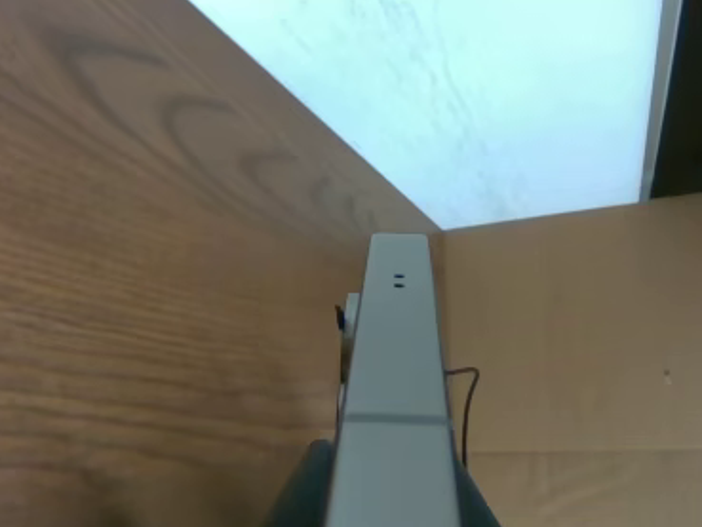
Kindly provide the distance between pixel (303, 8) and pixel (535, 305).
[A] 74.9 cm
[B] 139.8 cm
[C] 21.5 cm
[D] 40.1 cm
A
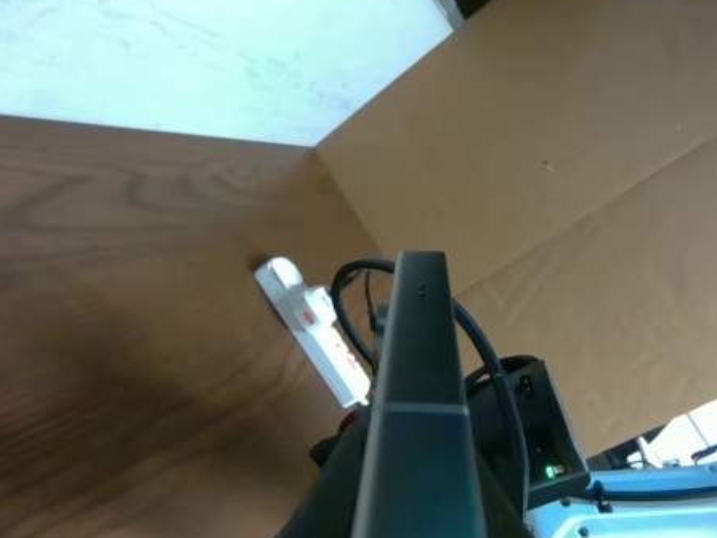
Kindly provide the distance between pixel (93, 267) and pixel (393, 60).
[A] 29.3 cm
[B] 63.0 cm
B
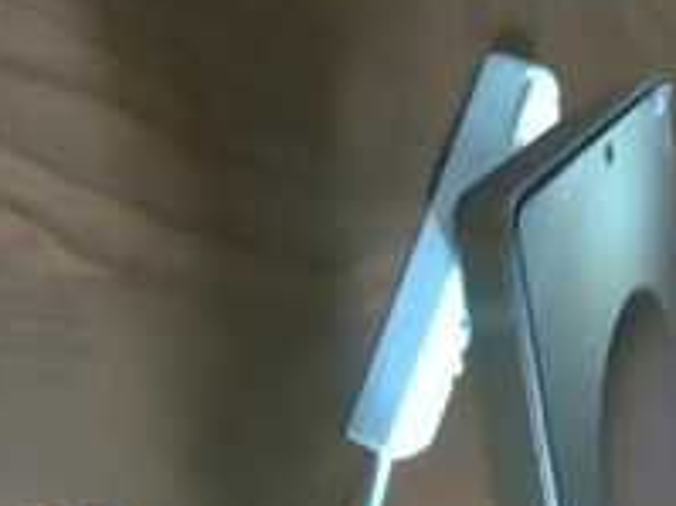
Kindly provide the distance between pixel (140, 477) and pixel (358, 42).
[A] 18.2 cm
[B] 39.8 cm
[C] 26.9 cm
A
